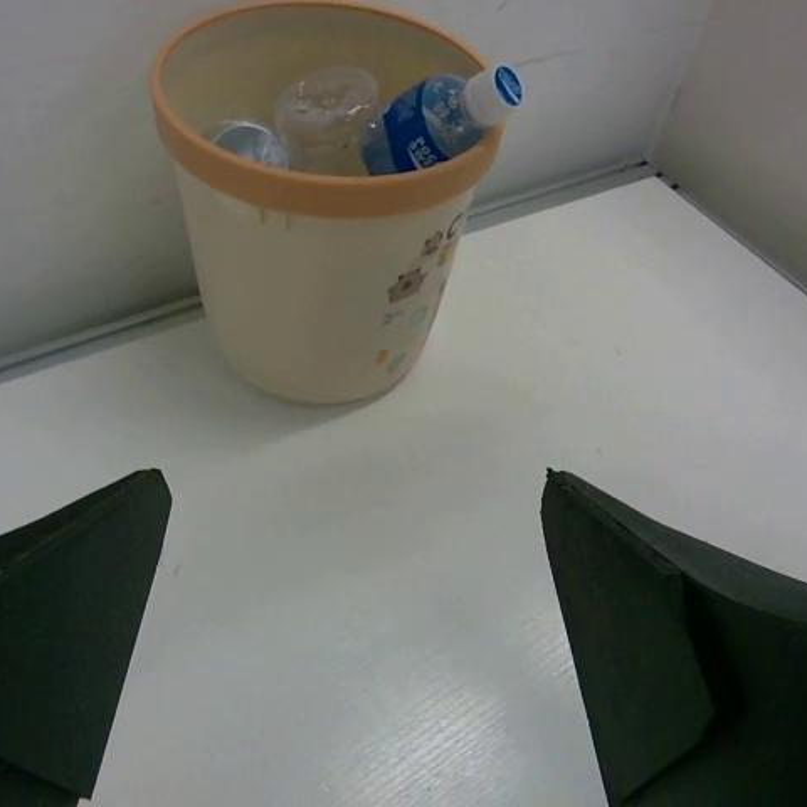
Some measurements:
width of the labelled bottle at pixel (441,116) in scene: 5.5 cm
